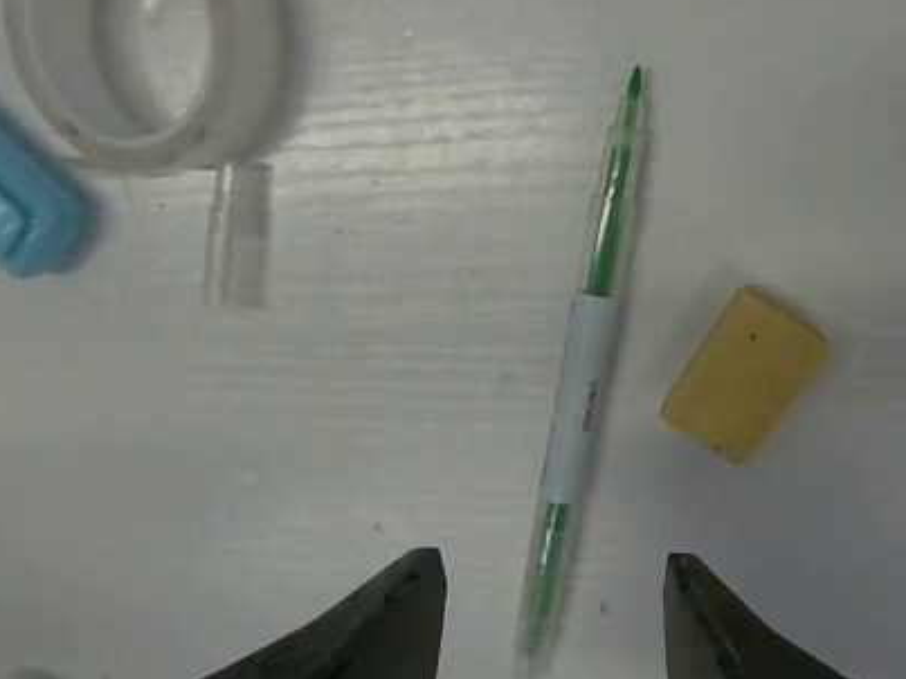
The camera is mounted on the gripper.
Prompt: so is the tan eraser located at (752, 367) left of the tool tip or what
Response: No.

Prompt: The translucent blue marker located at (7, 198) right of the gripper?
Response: No.

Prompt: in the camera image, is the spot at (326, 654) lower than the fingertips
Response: Yes.

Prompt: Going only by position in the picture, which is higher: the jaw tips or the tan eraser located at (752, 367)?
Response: The tan eraser located at (752, 367).

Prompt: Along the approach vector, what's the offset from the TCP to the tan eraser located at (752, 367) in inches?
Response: 2.0 inches.

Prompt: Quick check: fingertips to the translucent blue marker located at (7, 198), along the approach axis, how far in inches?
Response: 3.2 inches.

